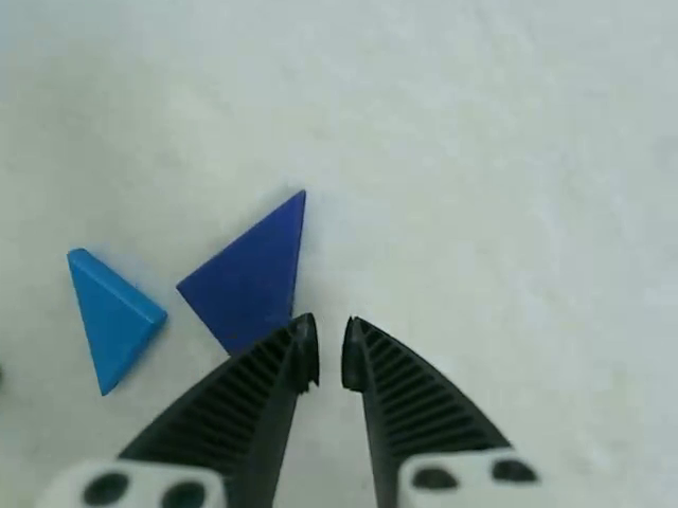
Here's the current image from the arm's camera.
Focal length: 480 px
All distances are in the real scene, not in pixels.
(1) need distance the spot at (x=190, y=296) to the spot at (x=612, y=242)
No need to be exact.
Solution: 12 cm
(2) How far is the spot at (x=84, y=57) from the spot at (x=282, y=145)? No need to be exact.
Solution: 7 cm
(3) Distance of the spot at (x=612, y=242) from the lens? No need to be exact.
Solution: 13 cm
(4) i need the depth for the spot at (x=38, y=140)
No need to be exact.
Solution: 15 cm
